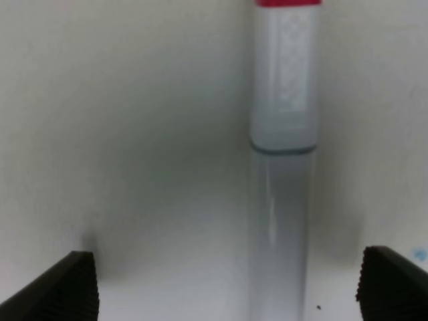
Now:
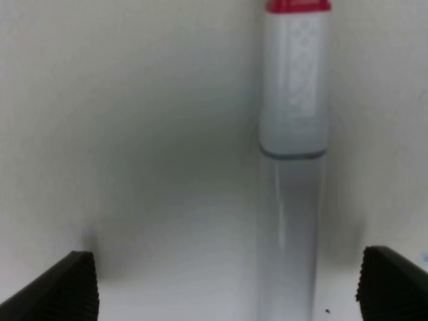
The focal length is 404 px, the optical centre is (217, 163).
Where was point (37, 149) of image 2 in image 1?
[27, 144]
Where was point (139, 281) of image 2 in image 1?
[130, 279]
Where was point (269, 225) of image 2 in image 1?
[260, 222]
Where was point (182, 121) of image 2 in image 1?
[172, 116]
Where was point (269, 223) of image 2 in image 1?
[260, 220]
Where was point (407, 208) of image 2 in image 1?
[401, 207]
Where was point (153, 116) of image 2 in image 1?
[143, 110]
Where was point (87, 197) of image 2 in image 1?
[77, 193]
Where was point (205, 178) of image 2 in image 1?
[196, 175]
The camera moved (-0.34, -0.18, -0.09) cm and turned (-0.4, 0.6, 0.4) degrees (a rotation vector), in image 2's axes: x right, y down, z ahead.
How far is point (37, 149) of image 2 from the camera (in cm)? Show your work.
Same point in image 1: (27, 144)
Lens distortion: small
With the camera's turn undone = (27, 144) rotated by (0.4, -0.6, -0.4) degrees = (22, 142)
Shift in x = 22 - 37 = -15 px
Pixels from centre = 22 - 217 = -195 px
Depth = (focal length * move right - pixels from centre * move ahead) / shift = (404 * (-0.34) - (-195) * (-0.09)) / (-15) = (-137.36 - 17.55) / (-15) = -154.91 / (-15) = 10.3 cm
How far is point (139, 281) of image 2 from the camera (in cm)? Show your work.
Same point in image 1: (130, 279)
Lens distortion: small
With the camera's turn undone = (130, 279) rotated by (0.4, -0.6, -0.4) degrees = (127, 277)
Shift in x = 127 - 139 = -12 px
Pixels from centre = 127 - 217 = -90 px
Depth = (focal length * move right - pixels from centre * move ahead) / shift = (404 * (-0.34) - (-90) * (-0.09)) / (-12) = (-137.36 - 8.1) / (-12) = -145.46 / (-12) = 12.1 cm
